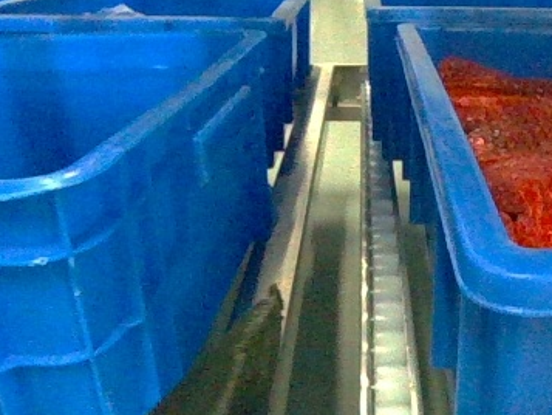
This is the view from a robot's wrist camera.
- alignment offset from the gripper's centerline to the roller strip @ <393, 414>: right: 0.3 cm, down: 23.5 cm
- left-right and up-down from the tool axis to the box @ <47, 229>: left: 12.8 cm, down: 5.8 cm
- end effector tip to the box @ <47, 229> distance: 17.7 cm
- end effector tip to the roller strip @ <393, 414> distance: 29.1 cm
